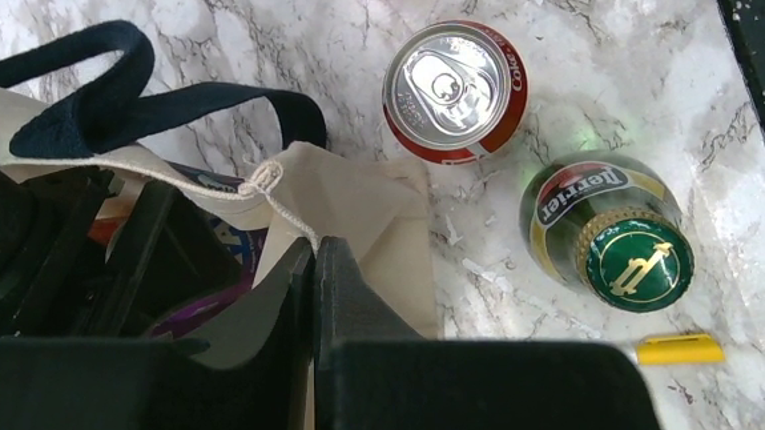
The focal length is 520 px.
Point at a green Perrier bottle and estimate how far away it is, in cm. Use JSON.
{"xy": [600, 217], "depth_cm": 14.7}
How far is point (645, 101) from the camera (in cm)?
29.6
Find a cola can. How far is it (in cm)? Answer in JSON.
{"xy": [455, 84], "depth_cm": 22.1}
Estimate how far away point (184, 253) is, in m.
0.240
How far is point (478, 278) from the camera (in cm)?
33.2
